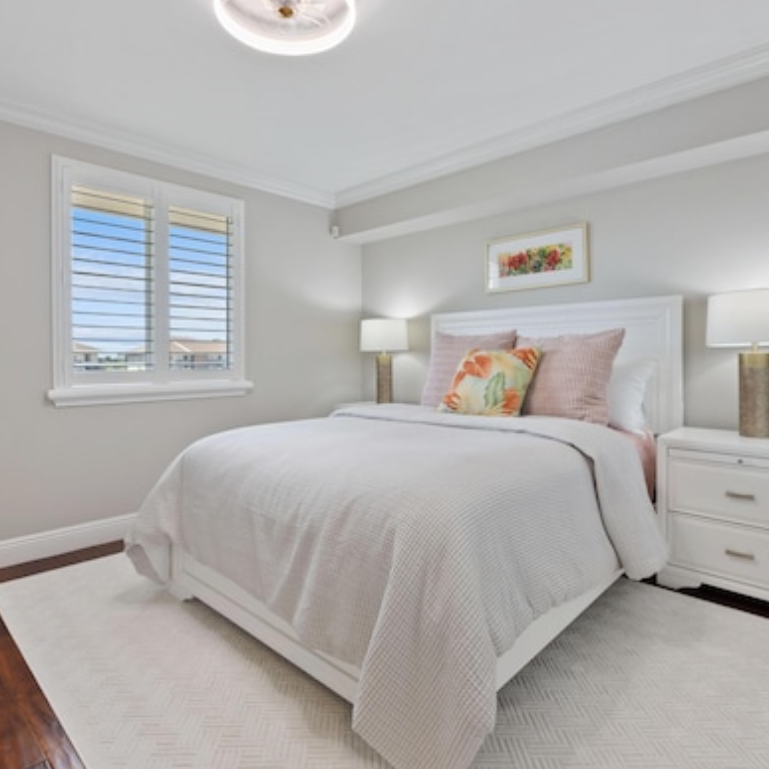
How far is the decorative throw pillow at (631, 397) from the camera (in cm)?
272.9
